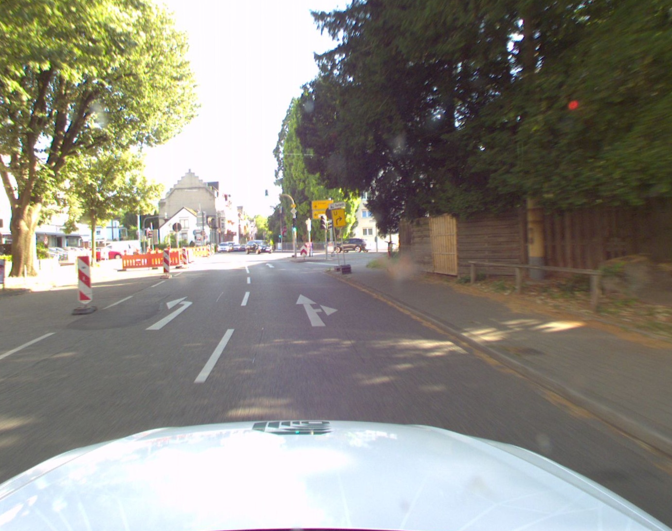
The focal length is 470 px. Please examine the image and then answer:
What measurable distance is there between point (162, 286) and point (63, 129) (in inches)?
414

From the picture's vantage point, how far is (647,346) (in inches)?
233

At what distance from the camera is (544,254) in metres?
12.0

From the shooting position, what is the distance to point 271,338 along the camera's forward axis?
7008 millimetres

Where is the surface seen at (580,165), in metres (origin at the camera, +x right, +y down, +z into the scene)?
(4.10, -1.69, 8.46)

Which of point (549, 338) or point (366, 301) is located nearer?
point (549, 338)

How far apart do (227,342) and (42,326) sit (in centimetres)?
394

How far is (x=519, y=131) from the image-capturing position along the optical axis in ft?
29.3

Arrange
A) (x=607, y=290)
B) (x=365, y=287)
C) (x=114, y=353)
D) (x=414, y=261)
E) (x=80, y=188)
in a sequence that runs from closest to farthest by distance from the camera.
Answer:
(x=114, y=353)
(x=607, y=290)
(x=365, y=287)
(x=414, y=261)
(x=80, y=188)

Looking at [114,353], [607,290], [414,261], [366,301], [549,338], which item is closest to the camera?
[114,353]

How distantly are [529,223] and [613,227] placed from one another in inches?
65.2

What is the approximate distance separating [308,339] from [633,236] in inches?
316

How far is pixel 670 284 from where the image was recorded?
8.52m

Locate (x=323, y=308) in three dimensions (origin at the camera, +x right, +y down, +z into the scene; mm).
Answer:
(-309, 866, 9862)

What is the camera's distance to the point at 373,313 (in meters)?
9.11

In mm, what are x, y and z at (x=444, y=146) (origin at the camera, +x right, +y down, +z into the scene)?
(3088, -3444, 14047)

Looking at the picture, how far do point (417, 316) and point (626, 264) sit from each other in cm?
387

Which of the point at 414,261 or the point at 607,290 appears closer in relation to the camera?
the point at 607,290

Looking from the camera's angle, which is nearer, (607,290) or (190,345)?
(190,345)

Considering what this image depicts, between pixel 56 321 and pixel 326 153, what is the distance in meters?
13.5

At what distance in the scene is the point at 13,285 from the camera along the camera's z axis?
53.5 feet

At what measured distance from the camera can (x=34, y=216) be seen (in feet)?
66.6

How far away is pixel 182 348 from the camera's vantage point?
6.41 metres
